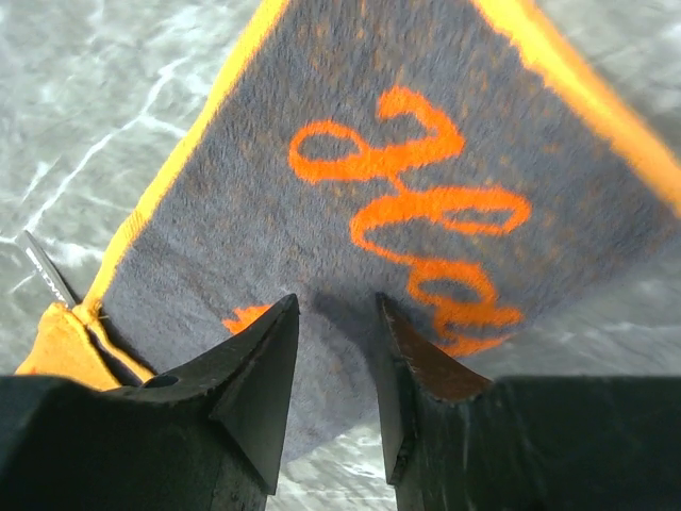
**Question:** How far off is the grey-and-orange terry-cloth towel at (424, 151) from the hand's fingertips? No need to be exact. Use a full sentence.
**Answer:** The straight-line distance between the gripper tips and the grey-and-orange terry-cloth towel is 6 cm.

